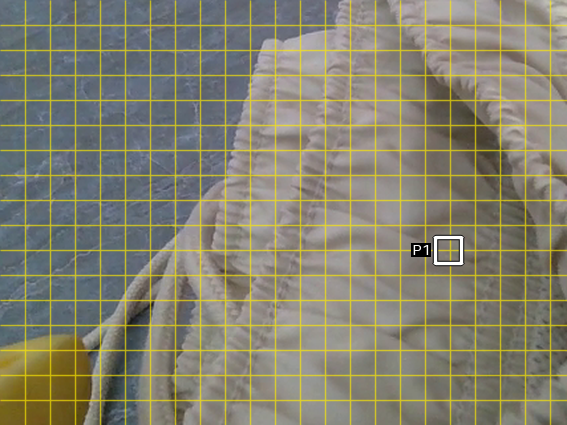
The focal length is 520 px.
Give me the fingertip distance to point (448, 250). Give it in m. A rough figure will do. 0.03 m
